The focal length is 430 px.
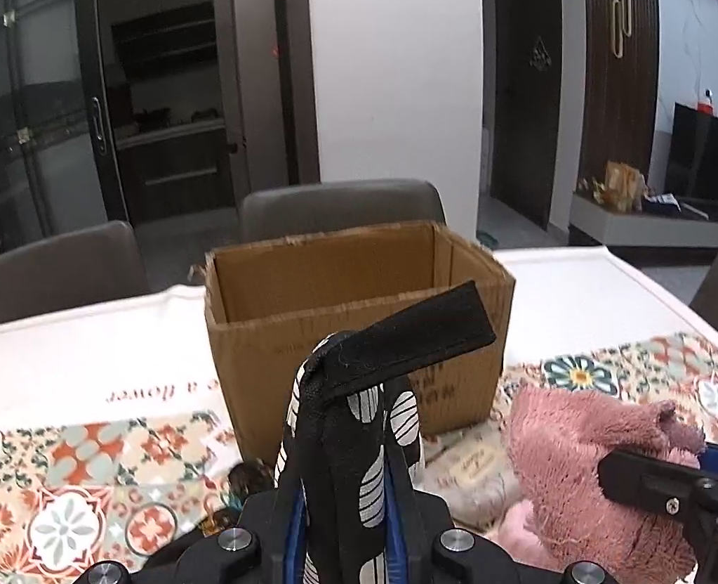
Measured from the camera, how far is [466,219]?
1618mm

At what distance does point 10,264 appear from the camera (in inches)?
24.14

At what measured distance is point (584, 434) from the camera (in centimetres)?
14.0

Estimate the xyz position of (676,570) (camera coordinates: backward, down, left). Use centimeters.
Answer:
(-9.9, 9.5, -11.8)

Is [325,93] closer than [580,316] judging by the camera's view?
No

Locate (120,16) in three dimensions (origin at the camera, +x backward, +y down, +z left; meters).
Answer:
(-2.518, -2.260, 1.818)

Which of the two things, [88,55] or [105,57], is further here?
[105,57]

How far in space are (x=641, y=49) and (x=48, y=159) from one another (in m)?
3.248

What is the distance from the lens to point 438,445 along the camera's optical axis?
1.199 ft

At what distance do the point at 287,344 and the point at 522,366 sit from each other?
0.986 ft

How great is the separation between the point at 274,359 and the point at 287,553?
219mm

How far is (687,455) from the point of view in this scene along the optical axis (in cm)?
11.5

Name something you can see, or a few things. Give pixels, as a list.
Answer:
- open cardboard box (350, 322)

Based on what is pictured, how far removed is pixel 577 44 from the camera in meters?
2.143

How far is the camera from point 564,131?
99.01 inches

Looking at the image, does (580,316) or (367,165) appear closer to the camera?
(580,316)

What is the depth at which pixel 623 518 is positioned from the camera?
0.113 meters

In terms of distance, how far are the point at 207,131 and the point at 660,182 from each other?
3.367m
